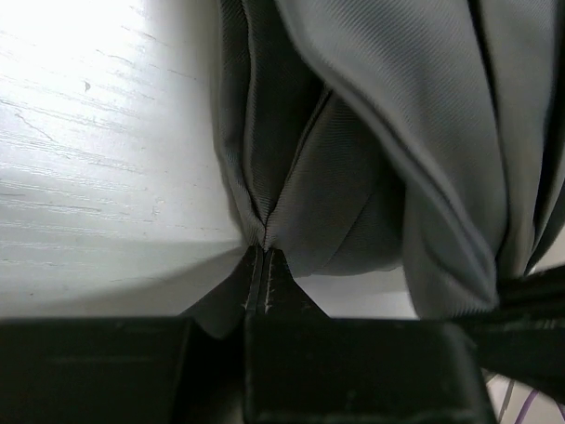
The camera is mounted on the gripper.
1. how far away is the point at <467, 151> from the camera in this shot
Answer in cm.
About 12.3 cm
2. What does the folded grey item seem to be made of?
Woven fabric
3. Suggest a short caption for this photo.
A gripper reaches the edge of some grey material.
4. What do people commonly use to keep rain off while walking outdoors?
An umbrella
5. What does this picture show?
A close-up from a gripper camera shows dark jaws at the edge of a folded grey piece of fabric lying on a pale, scuffed surface.
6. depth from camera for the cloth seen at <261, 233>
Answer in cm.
About 14.7 cm
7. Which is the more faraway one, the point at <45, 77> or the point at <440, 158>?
The point at <440, 158>
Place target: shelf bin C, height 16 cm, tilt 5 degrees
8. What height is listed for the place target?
The listed height is 16 cm.
